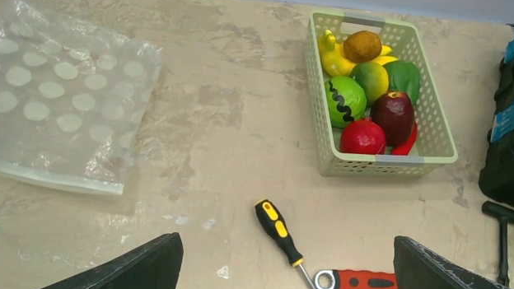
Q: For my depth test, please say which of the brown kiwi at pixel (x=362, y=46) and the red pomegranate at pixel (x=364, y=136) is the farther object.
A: The brown kiwi
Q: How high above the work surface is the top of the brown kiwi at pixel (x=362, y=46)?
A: 3.0 inches
